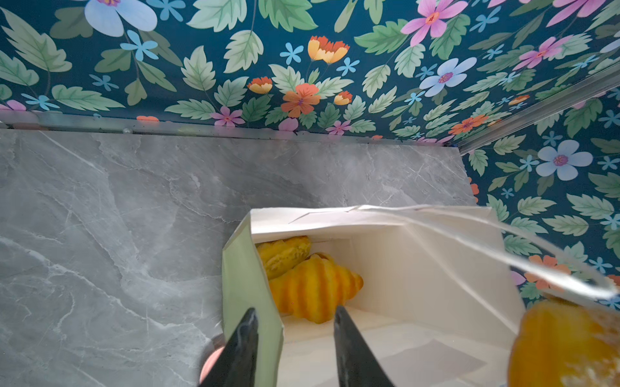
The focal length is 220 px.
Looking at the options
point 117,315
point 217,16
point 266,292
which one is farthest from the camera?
point 117,315

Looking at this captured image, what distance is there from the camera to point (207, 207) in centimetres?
36.2

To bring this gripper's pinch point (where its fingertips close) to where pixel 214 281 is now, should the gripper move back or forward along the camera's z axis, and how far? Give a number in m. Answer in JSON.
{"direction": "forward", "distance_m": 0.243}

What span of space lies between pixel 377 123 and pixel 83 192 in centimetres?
55.3

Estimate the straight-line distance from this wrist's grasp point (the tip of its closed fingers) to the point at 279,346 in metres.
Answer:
0.015

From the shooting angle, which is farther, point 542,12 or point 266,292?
point 542,12

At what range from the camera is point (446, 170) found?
0.617 meters

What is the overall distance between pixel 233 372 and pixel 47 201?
15.49 inches

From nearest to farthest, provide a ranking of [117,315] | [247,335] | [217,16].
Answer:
[247,335], [217,16], [117,315]

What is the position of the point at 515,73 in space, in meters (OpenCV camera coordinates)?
(0.429, -0.224, 0.425)

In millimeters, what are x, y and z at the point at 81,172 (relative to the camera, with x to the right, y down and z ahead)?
(-311, -31, 312)

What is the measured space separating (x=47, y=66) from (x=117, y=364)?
0.360 m

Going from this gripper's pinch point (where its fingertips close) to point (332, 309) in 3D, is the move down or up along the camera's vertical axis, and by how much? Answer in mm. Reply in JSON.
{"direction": "down", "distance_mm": 80}

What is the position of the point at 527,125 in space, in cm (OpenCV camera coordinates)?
(61.3, -17.4, 57.5)

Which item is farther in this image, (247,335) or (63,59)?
(63,59)

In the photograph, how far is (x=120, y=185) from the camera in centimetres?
32.5

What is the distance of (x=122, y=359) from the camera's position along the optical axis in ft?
0.913

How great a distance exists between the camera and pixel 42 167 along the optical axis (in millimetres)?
298

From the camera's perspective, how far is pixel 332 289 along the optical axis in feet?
0.867

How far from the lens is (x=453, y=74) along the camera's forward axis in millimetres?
403

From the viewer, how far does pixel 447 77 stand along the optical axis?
405 mm

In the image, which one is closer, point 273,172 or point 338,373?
point 338,373

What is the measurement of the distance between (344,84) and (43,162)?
46.4 centimetres

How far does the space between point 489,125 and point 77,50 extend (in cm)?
88.5

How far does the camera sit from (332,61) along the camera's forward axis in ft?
1.088

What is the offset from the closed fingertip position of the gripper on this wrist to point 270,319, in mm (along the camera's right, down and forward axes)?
(-12, 4, 9)

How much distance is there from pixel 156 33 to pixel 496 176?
2.830 ft
